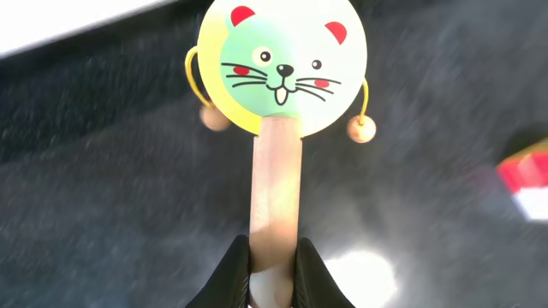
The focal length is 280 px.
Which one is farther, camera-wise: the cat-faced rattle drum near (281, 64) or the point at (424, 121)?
the point at (424, 121)
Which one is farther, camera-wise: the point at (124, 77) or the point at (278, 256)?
the point at (124, 77)
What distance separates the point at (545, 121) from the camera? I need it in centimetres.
around 24.8 cm
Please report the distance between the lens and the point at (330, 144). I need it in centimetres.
around 24.4 cm
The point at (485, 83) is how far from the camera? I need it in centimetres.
around 25.4 cm
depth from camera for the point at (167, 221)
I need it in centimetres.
around 23.3 cm
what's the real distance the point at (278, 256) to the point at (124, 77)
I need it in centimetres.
around 24.1 cm
